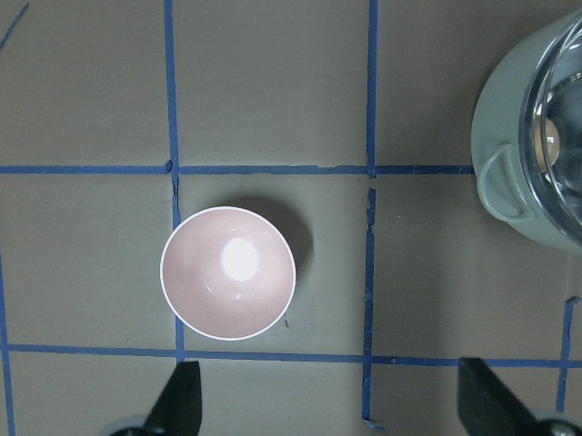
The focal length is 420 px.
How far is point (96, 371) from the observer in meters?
0.56

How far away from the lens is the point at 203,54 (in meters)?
0.50

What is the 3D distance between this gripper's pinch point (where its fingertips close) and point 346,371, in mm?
404

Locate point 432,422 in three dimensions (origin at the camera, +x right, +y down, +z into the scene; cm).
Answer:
(17.7, 26.0, 53.8)

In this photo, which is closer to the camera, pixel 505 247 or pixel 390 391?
pixel 505 247

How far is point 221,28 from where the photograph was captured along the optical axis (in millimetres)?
495

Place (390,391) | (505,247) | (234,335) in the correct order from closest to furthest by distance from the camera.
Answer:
1. (234,335)
2. (505,247)
3. (390,391)

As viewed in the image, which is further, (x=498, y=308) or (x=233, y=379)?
(x=233, y=379)

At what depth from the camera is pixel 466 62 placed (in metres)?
0.48

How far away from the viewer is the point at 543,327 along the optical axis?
0.51 m

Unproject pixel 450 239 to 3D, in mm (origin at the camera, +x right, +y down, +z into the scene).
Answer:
(189, 24, 507)

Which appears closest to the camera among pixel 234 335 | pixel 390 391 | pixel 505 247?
pixel 234 335

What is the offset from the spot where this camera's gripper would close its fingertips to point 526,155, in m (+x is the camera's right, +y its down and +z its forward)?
(0.188, -0.112, 0.201)

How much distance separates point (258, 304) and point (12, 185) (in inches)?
13.80

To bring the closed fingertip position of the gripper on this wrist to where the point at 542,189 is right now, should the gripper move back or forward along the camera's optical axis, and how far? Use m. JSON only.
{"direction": "forward", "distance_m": 0.203}

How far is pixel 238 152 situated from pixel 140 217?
0.15 m

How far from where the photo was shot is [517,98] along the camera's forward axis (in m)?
0.37

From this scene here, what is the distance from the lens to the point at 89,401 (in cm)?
56.7

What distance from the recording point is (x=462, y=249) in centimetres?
50.8

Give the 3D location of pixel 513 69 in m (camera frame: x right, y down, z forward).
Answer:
(0.208, -0.142, 0.399)

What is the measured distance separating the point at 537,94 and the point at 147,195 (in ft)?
1.41

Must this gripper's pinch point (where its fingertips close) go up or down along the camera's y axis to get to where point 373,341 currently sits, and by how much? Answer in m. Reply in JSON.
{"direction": "down", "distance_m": 0.096}

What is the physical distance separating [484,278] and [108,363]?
1.617ft

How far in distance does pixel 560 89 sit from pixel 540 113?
0.11 meters

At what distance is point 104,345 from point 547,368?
0.56 m

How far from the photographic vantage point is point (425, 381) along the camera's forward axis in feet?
1.74
